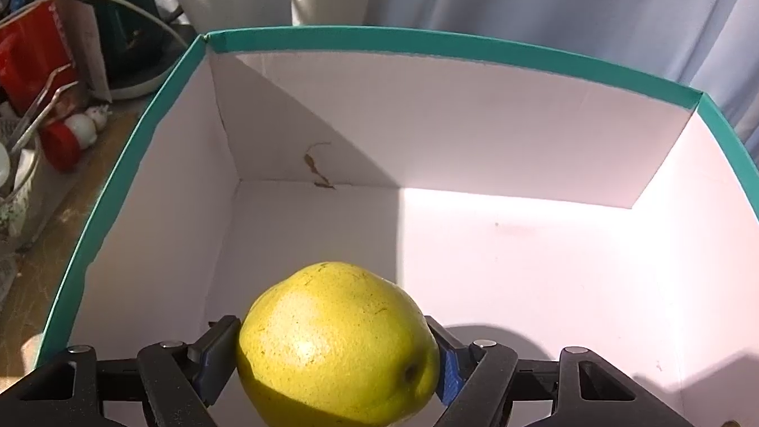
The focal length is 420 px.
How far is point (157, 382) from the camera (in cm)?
7.6
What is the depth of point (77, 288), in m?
0.111
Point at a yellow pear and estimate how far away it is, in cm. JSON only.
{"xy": [338, 354], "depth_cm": 9.9}
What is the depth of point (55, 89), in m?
0.239
